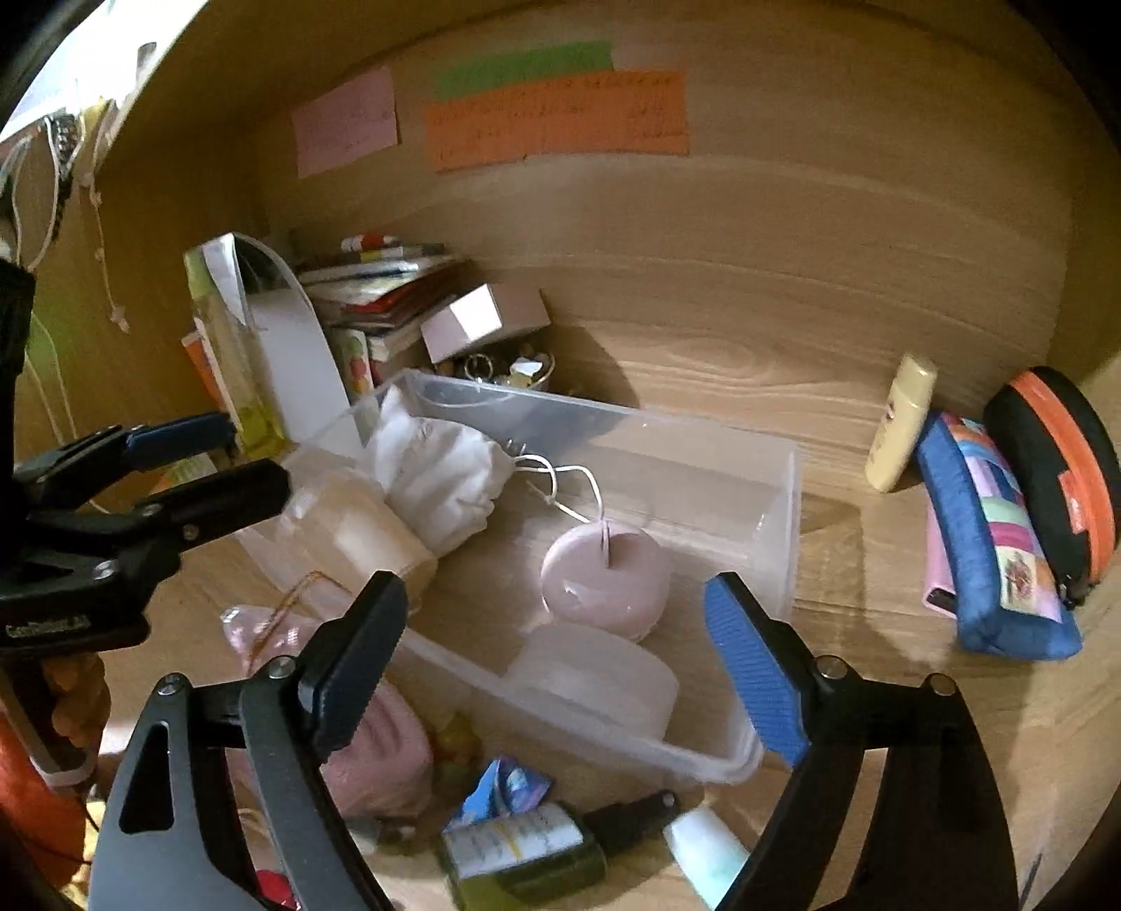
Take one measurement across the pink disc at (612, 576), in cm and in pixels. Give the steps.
Actual span: about 5.9 cm
Edge pixels: (545, 557), (668, 593)
Span in the image = sqrt((668 - 545)^2 + (593 - 557)^2) = 128 px
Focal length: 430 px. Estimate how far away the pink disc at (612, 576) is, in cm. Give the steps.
Distance = focal length * actual span / span in the image = 430 * 5.9 / 128 = 19.8 cm
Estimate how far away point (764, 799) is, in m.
0.125
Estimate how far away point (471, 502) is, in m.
0.237
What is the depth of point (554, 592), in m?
0.190
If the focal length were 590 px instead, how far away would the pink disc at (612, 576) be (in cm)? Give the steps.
Distance = focal length * actual span / span in the image = 590 * 5.9 / 128 = 27.2 cm
